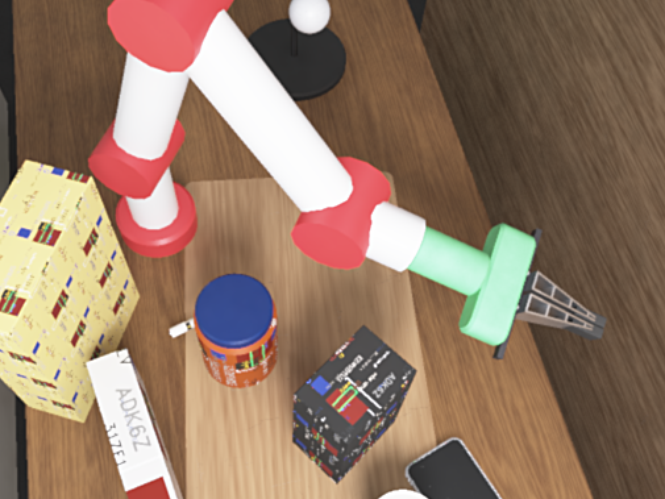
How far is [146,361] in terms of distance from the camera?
2.585ft

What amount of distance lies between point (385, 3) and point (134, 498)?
29.56 inches

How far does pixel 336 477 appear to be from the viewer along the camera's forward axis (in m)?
0.714

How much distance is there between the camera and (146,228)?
826mm

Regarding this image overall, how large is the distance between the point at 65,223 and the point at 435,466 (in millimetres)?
421

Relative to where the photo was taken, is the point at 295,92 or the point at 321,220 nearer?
the point at 321,220

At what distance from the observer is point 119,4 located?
513 millimetres

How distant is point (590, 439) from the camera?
1.327 metres

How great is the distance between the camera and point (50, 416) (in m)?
0.753

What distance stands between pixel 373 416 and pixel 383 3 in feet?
2.182

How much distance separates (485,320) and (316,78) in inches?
17.67

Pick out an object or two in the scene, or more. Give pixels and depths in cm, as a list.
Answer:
- jar (237, 329): 68.2 cm
- box (350, 403): 61.9 cm
- ball (310, 12): 76.5 cm

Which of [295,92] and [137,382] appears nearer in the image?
[137,382]

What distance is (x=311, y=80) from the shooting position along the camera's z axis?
971 millimetres

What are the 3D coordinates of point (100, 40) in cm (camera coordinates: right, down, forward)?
(-31.2, -28.2, 100.5)

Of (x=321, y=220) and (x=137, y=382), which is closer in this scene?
(x=321, y=220)

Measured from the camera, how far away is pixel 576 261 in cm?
127.2

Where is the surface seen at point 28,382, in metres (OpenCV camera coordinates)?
(-0.274, 0.120, 0.666)
